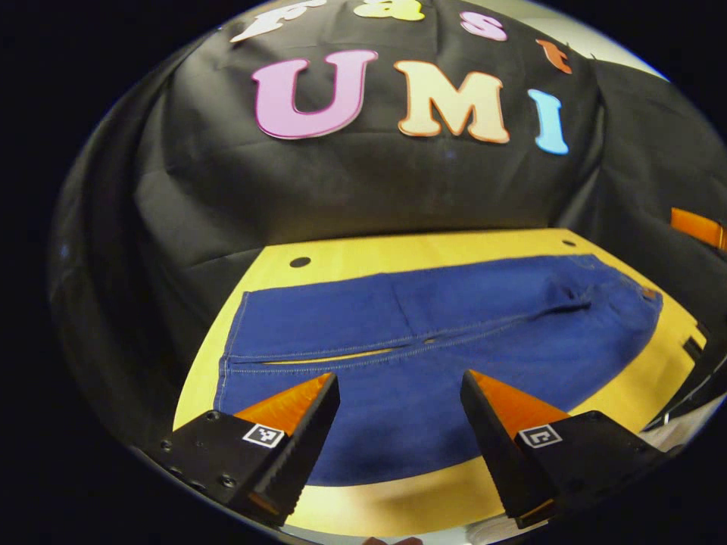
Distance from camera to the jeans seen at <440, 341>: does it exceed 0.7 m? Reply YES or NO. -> NO.
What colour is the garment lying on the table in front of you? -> Blue
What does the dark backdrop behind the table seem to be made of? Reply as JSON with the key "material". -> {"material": "fabric"}
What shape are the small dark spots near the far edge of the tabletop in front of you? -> Round
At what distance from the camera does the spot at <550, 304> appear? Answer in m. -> The range from the camera to the spot at <550, 304> is 0.321 m.
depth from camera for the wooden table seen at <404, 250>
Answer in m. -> The distance between the lens and the wooden table seen at <404, 250> is 0.621 m.
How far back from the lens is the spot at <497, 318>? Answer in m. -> The range from the camera to the spot at <497, 318> is 0.327 m.
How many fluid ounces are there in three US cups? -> 24 fluid ounces
